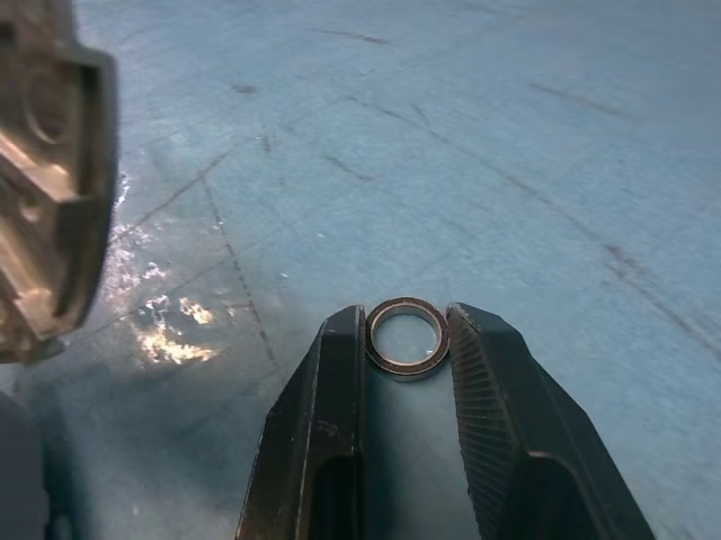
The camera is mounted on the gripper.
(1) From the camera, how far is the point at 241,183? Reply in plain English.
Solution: The distance between the camera and the point at 241,183 comes out to 147 millimeters.
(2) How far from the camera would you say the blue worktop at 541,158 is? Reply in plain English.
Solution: The estimated depth of the blue worktop at 541,158 from the camera is 146 millimeters.
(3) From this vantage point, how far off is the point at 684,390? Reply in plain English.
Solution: From the viewpoint of this photo, the point at 684,390 is 94 millimeters away.
